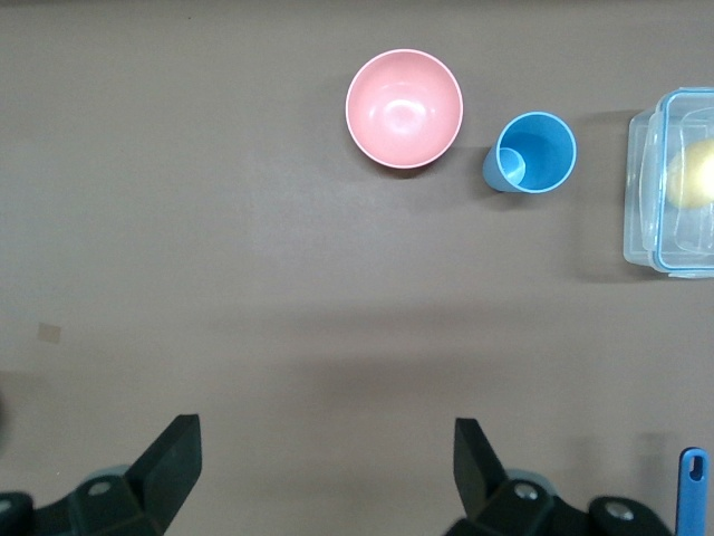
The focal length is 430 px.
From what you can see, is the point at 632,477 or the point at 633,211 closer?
the point at 633,211

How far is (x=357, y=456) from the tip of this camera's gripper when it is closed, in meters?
0.45

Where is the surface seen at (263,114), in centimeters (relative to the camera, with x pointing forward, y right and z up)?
(54.6, -12.2, 19.7)

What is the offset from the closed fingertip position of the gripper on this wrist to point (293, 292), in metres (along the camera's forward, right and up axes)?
(0.396, -0.074, 0.031)

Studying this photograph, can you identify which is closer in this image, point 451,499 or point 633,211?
point 633,211

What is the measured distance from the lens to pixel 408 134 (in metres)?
0.54

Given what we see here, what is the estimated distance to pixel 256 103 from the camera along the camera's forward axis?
0.55 meters

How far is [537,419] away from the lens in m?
0.57

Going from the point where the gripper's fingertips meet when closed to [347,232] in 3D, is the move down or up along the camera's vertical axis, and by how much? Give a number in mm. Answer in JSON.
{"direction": "up", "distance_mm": 107}

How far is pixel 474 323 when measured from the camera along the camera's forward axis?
56.0 centimetres

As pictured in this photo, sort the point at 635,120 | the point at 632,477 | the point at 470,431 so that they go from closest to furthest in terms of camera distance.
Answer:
the point at 470,431 < the point at 635,120 < the point at 632,477

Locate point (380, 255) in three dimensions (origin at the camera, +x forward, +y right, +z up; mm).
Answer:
(556, 27, 19)

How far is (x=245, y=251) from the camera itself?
55.8cm

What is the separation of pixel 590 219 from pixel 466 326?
21.0cm

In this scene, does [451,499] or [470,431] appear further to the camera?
[451,499]

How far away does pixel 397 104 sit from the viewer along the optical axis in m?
0.53

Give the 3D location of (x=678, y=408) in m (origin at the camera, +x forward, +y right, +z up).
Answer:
(0.564, 0.421, -0.183)

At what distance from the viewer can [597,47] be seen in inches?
21.12

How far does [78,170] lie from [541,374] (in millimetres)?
659

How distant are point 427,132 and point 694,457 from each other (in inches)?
19.13

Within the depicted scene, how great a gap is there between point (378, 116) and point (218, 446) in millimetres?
477

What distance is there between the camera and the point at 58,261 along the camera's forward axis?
561mm

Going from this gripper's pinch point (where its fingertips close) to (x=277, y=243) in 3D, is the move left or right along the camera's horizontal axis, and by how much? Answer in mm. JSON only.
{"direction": "left", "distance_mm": 95}

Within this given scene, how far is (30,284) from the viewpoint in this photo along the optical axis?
1.849 ft

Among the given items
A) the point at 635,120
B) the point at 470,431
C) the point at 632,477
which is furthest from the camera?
the point at 632,477

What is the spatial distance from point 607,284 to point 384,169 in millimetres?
325

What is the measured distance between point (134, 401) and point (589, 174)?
2.180 ft
